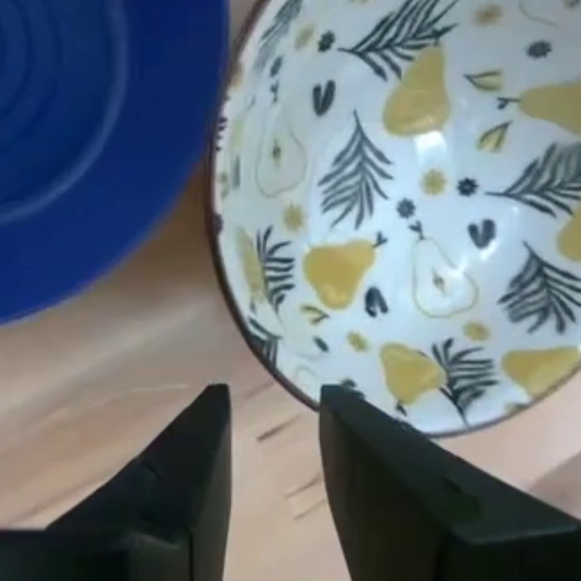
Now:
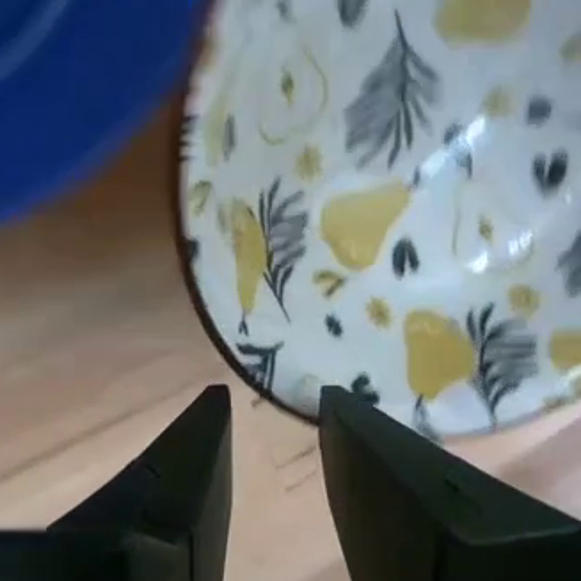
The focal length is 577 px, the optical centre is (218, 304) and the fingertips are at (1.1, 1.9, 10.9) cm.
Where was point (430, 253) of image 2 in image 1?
[396, 300]
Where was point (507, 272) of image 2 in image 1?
[460, 312]
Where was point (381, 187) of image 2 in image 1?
[351, 245]
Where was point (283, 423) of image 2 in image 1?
[292, 454]
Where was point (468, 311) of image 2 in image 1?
[432, 345]
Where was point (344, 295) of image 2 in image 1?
[327, 326]
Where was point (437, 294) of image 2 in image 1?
[405, 332]
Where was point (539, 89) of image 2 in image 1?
[462, 173]
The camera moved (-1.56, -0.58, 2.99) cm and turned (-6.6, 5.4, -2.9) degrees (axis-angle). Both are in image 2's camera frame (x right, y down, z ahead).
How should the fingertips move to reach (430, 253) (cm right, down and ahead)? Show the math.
In image 1: (396, 300)
Lens distortion: small
Without the rotation = (396, 300) rotated by (6.6, -5.4, 2.9) degrees = (341, 242)
Disparity in x = 341 − 430 = -89 px
Pixels from centre = 341 − 218 = 123 px
Depth = (focal length × move right − pixels from centre × move ahead) ÷ disparity = (577 × (-1.56) − 123 × 2.99) ÷ (-89) = (-900.12 − 367.77) ÷ (-89) = -1267.89 ÷ (-89) = 14.2 cm
Right of the camera = (x − centre x) × depth ÷ focal length = (430 − 218) × 14.2 ÷ 577 = 5.2 cm
Down from the camera = (y − centre y) × depth ÷ focal length = (253 − 304) × 14.2 ÷ 577 = -1.3 cm
From the fingertips = (right, down, depth) − fingertips = (5.2, -1.3, 14.2) − (1.1, 1.9, 10.9) = (4.1, -3.2, 3.3) cm
Is that point where the fingertips would close? no
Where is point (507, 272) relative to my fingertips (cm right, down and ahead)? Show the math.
In image 1: (460, 312)
Lens distortion: small
Without the rotation = (460, 312) rotated by (6.6, -5.4, 2.9) degrees = (400, 257)
Disparity in x = 400 − 507 = -107 px
Pixels from centre = 400 − 218 = 182 px
Depth = (focal length × move right − pixels from centre × move ahead) ÷ disparity = (577 × (-1.56) − 182 × 2.99) ÷ (-107) = (-900.12 − 544.18) ÷ (-107) = -1444.3 ÷ (-107) = 13.5 cm
Right of the camera = (x − centre x) × depth ÷ focal length = (507 − 218) × 13.5 ÷ 577 = 6.8 cm
Down from the camera = (y − centre y) × depth ÷ focal length = (272 − 304) × 13.5 ÷ 577 = -0.7 cm
From the fingertips = (right, down, depth) − fingertips = (6.8, -0.7, 13.5) − (1.1, 1.9, 10.9) = (5.7, -2.6, 2.6) cm
Is that point where the fingertips would close? no
